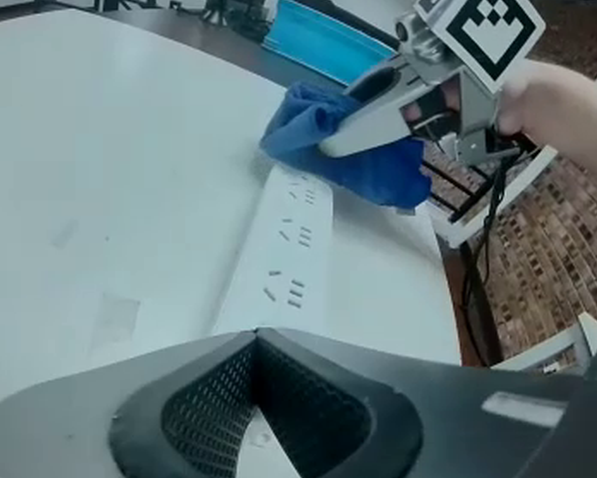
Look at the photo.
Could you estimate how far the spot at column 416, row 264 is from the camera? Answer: about 271 millimeters
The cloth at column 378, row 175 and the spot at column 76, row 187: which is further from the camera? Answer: the cloth at column 378, row 175
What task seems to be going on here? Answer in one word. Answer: Wiping
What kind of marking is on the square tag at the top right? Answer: It has a black-and-white blocky pattern inside a thick black border.
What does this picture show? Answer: A hand-held gripper presses a blue cloth against a white power strip on a white table, while another gripper's dark jaws sit in the foreground.
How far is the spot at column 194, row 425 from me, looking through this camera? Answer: about 68 millimeters
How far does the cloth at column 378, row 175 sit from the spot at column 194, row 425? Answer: about 222 millimeters
